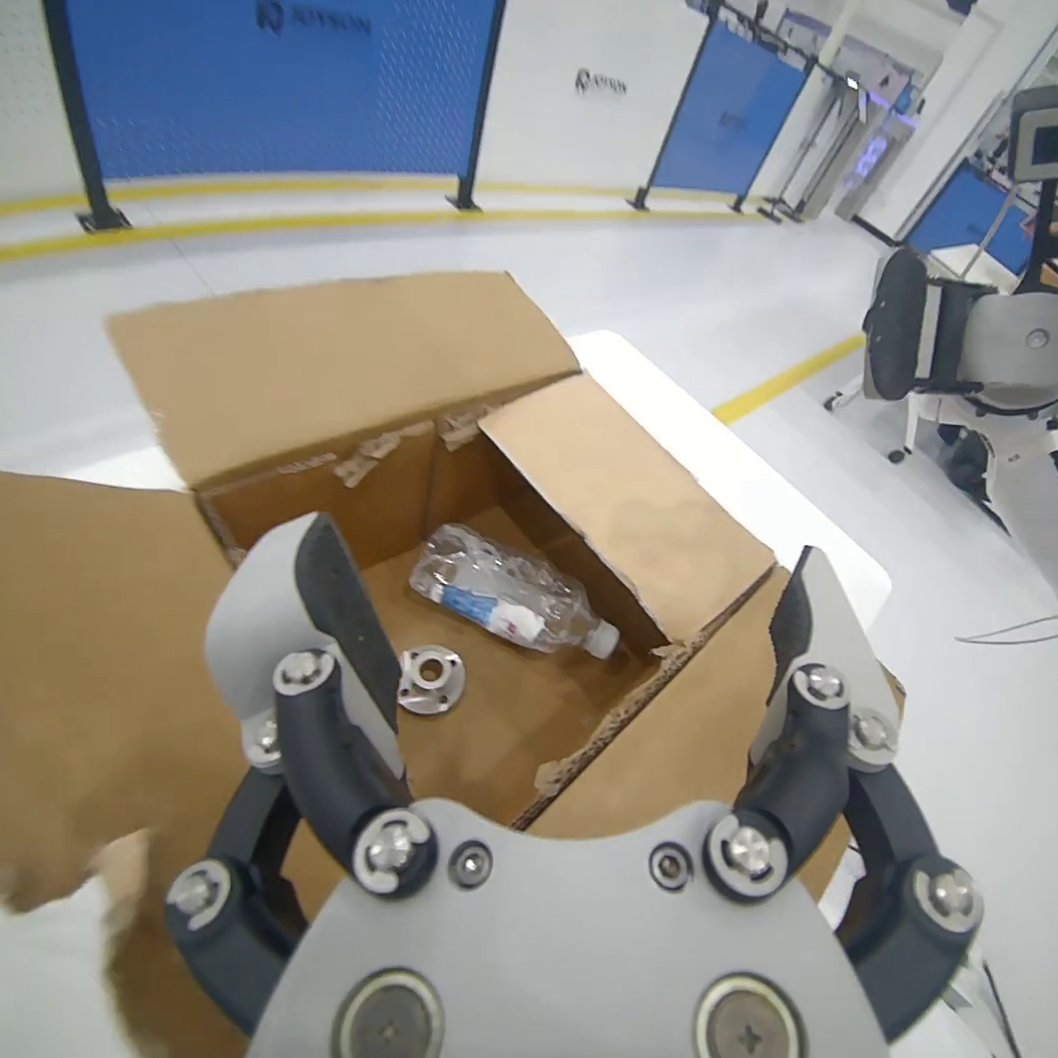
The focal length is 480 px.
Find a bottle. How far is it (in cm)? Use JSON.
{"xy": [512, 593], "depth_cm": 40.4}
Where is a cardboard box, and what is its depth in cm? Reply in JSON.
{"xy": [405, 406], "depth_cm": 32.1}
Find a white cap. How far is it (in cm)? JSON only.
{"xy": [601, 640], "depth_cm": 40.4}
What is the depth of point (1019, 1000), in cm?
91.7
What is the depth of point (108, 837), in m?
0.126
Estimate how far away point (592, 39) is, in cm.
208.5
